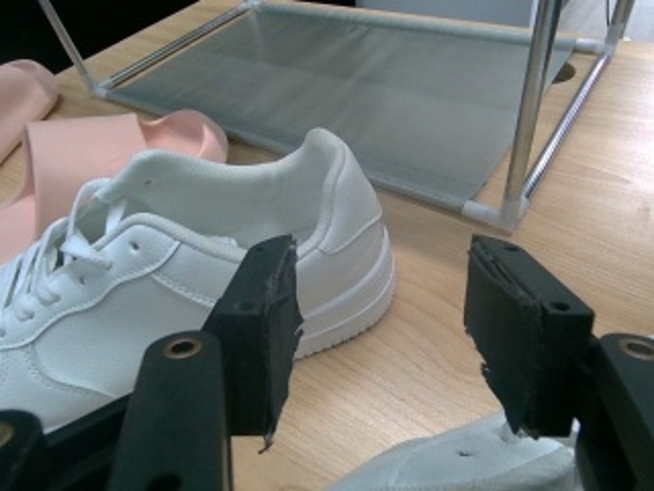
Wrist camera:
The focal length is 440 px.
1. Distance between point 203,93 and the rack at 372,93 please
182 millimeters
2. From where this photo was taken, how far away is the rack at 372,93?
417 millimeters
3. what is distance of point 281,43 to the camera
524 millimeters
